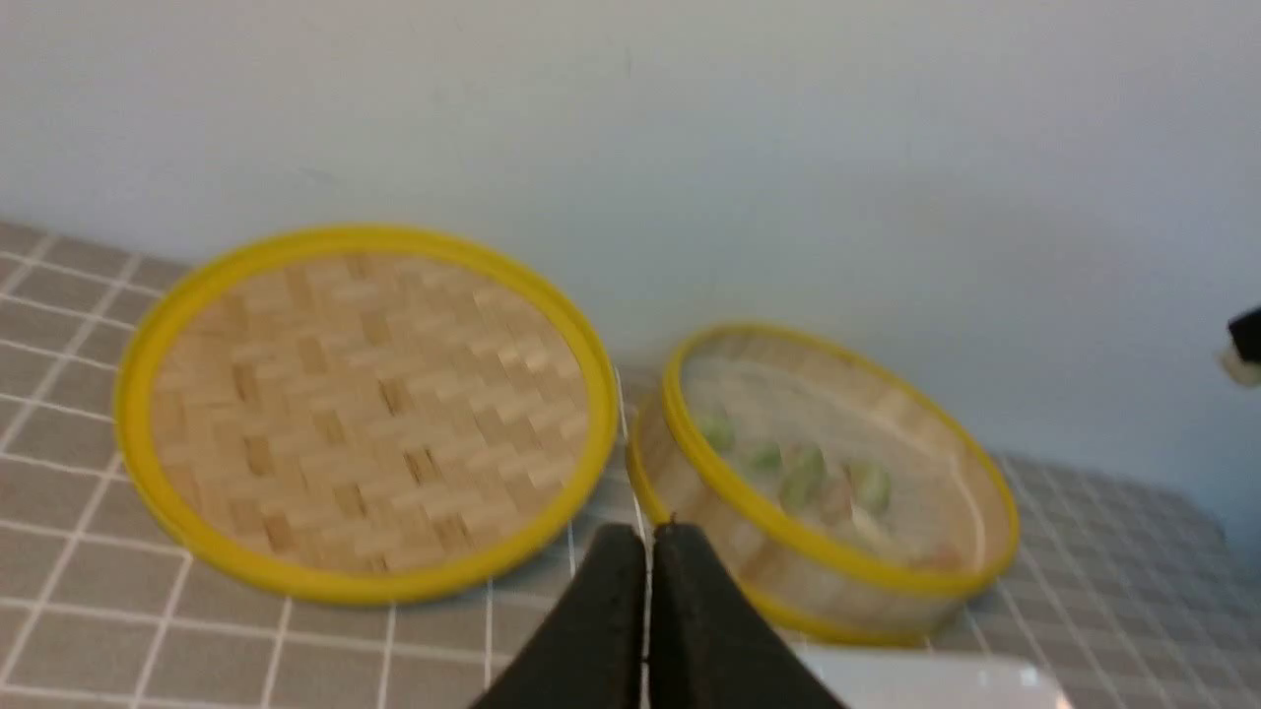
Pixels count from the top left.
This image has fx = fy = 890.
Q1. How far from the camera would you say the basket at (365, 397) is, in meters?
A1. 0.508 meters

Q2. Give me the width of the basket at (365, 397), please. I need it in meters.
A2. 0.256 meters

